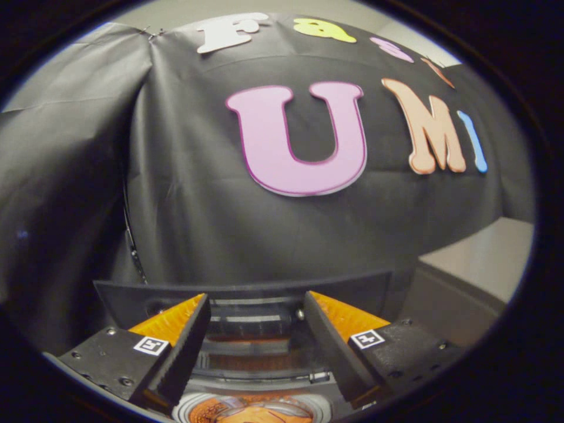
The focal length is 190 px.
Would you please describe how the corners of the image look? Dark, with a rounded fisheye border
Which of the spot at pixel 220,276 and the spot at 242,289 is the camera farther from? The spot at pixel 220,276.
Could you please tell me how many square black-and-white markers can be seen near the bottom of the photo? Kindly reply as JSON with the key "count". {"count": 2}
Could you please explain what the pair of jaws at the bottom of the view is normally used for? They are normally used for grasping and holding objects.
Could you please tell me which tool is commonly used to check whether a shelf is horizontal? A spirit level
